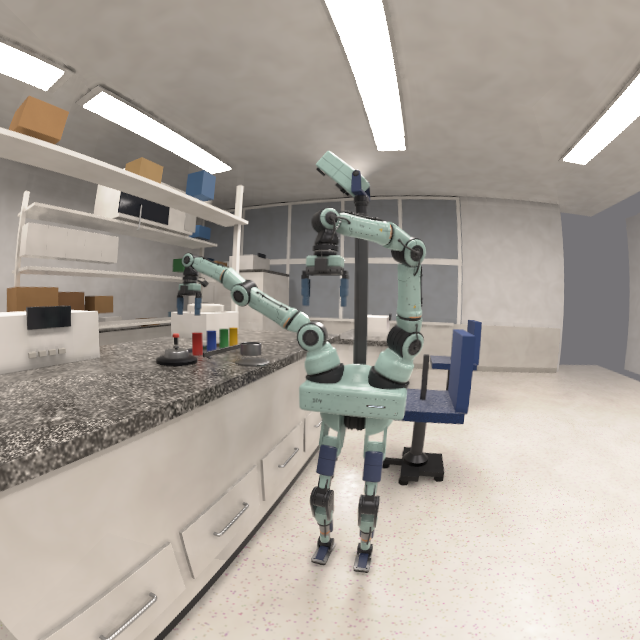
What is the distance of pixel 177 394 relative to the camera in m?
0.836

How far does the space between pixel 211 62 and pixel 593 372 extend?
7619mm

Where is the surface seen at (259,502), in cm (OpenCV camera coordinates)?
(-31.0, 93.4, 140.4)

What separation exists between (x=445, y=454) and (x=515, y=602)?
151.8 cm

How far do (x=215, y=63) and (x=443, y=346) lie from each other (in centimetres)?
539.4

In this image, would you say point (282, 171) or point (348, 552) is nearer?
point (348, 552)

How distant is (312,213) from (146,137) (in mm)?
3621

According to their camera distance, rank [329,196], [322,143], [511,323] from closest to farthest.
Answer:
[322,143] → [511,323] → [329,196]

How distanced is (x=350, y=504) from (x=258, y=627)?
3.239 feet

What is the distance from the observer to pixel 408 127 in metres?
3.108

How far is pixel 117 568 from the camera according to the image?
21.52 inches

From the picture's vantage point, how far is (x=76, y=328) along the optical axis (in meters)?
1.101

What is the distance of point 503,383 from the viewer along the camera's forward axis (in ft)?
14.144

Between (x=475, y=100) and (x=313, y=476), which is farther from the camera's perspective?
(x=475, y=100)

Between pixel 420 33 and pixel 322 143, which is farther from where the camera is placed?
pixel 322 143

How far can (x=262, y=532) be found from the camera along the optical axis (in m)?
1.365

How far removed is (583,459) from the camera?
1.752 m

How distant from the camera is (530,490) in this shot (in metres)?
1.550

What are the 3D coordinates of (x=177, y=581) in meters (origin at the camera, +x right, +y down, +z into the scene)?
(-0.495, 0.908, 0.745)

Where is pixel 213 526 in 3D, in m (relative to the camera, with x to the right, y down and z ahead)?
(-0.415, 0.804, 0.994)

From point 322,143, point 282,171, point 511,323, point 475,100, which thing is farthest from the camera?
point 511,323

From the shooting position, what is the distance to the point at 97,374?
94.8 centimetres

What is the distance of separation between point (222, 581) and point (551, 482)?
6.988 ft
